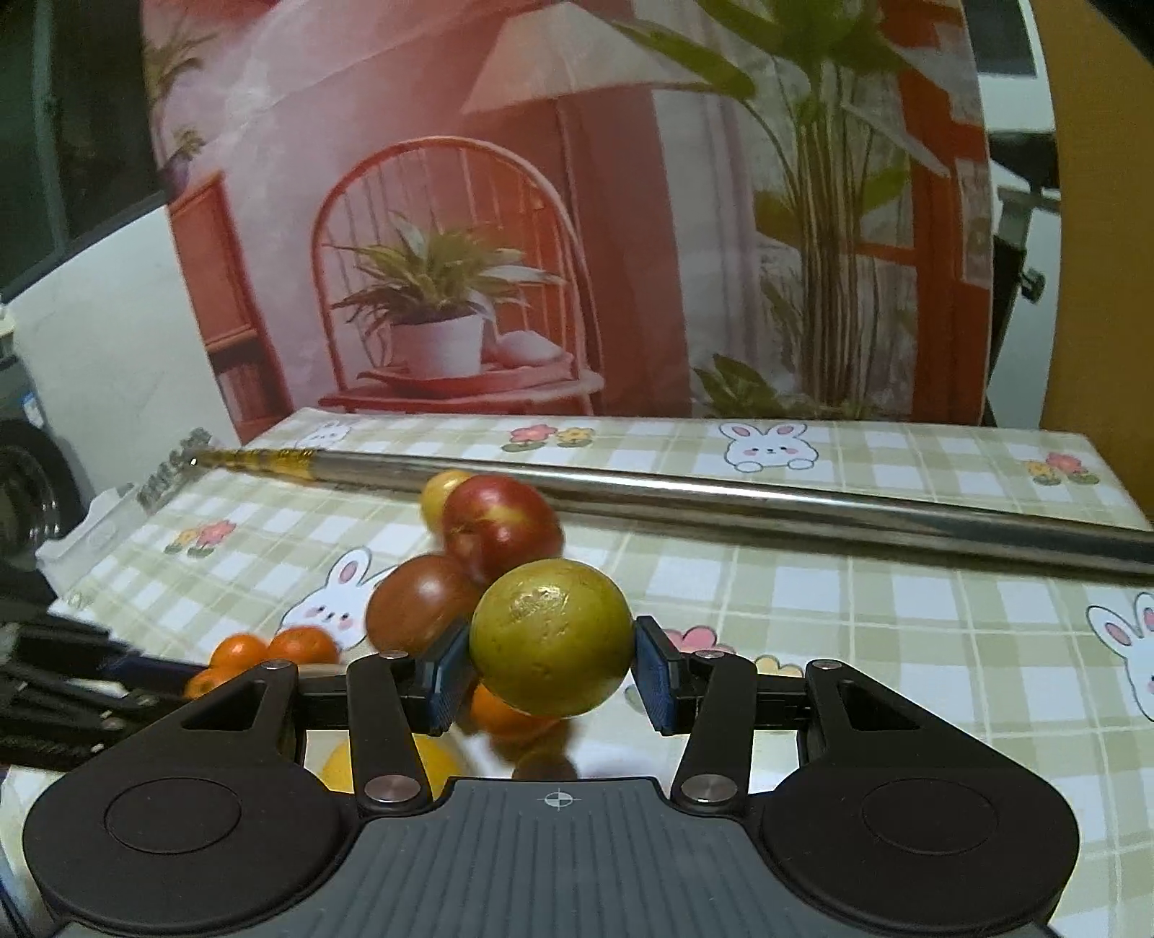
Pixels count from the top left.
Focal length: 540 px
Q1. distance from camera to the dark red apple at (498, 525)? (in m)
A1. 0.281 m

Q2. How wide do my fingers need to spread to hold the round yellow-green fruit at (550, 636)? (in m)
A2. 0.041 m

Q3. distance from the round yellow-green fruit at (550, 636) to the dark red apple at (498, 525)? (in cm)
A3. 16.0 cm

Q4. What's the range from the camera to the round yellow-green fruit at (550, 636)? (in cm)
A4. 12.6 cm

